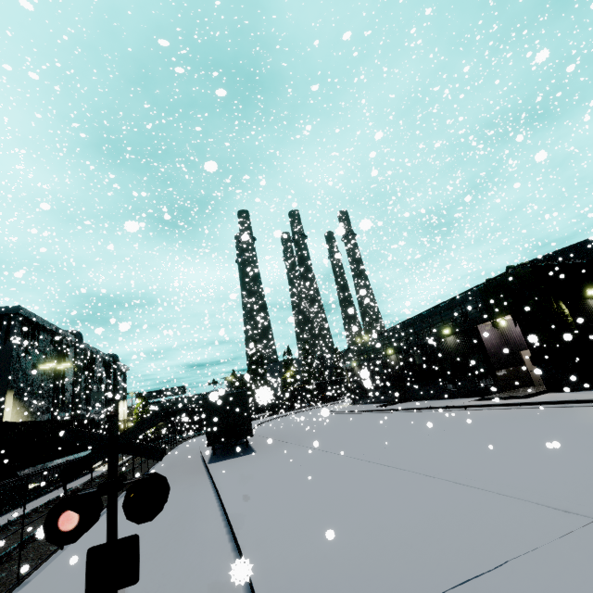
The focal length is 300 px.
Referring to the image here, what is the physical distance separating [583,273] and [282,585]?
25965 millimetres

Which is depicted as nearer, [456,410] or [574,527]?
[574,527]

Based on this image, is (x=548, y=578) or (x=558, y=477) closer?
(x=548, y=578)

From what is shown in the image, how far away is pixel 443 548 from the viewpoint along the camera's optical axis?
4582 millimetres

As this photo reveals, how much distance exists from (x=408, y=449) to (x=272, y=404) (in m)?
59.3

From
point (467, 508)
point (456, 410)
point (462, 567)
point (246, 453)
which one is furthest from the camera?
point (456, 410)

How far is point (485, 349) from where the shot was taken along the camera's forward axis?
22141mm

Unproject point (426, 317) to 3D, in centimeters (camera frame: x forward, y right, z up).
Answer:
(2773, 1218, -195)

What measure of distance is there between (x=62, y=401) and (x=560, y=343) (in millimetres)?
48130

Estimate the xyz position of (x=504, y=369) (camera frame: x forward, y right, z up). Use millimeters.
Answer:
(21859, 15336, -5362)

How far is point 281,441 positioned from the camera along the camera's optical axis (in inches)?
794

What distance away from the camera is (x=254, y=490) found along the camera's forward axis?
9.73 meters

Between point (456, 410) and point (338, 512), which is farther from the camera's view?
point (456, 410)

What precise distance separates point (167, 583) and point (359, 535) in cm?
397

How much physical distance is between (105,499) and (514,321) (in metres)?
25.1

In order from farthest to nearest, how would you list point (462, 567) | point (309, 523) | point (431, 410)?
point (431, 410)
point (309, 523)
point (462, 567)

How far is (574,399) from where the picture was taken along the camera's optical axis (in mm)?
14438

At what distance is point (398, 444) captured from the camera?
13.6m

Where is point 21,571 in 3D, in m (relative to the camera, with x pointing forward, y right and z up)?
(5.86, -5.43, -5.43)

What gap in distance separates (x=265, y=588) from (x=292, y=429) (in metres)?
26.4

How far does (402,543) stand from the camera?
493 centimetres

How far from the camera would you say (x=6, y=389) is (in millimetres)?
26312

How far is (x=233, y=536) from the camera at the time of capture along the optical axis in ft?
22.7
